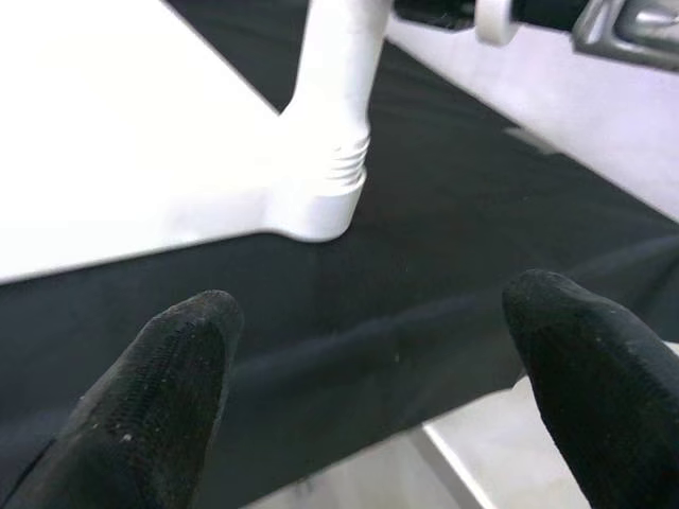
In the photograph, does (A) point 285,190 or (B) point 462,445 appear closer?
(A) point 285,190

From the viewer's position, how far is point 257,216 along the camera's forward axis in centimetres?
30.2

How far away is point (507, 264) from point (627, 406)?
298 millimetres

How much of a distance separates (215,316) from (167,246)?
0.689 ft

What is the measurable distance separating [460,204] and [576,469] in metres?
0.354

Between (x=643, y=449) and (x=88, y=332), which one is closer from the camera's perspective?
(x=643, y=449)

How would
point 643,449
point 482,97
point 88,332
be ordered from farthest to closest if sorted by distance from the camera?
point 482,97 → point 88,332 → point 643,449

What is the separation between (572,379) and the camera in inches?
2.94

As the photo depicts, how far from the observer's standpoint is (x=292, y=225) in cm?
30.7

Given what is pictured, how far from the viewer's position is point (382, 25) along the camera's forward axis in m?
0.243

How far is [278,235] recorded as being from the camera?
0.312 meters

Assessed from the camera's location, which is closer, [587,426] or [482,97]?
[587,426]

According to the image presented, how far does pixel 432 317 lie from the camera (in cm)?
29.3

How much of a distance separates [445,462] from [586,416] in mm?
916

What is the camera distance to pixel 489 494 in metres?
0.800

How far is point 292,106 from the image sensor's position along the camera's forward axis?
0.279 meters

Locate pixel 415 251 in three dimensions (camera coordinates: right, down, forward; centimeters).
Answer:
(5.8, -0.2, 33.4)

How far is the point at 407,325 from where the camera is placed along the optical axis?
0.285m

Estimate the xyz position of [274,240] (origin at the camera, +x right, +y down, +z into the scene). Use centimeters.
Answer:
(-4.7, -1.0, 30.8)

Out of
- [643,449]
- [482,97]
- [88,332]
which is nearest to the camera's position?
[643,449]

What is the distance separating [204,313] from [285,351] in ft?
0.551

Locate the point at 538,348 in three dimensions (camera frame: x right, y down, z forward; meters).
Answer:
(0.039, 0.019, 0.085)

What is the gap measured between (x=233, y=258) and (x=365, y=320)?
0.314ft
